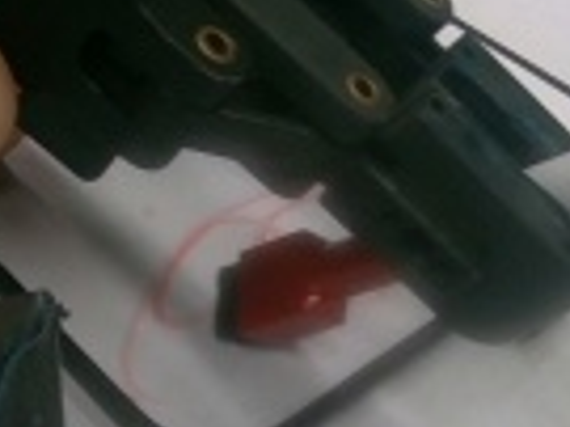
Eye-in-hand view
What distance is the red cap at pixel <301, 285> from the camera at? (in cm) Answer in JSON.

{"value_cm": 16.3}

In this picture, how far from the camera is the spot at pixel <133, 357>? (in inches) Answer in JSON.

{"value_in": 6.8}

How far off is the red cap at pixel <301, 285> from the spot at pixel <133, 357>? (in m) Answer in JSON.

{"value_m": 0.036}

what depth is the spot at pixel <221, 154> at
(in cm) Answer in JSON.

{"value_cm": 12.3}

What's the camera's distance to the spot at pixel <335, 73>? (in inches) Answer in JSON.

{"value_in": 4.7}

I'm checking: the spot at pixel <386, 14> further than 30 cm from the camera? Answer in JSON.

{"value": false}

